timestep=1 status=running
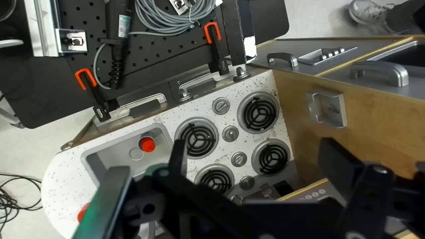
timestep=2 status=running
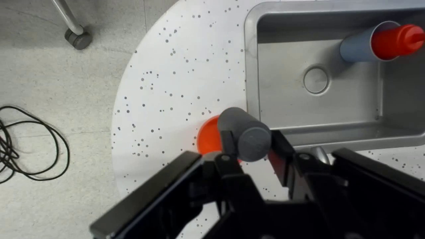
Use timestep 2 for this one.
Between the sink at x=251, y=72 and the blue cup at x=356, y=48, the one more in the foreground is the sink.
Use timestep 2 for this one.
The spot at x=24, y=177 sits 82.7 cm from the camera.
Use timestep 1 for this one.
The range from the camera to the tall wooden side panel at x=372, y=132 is 41.7 cm.
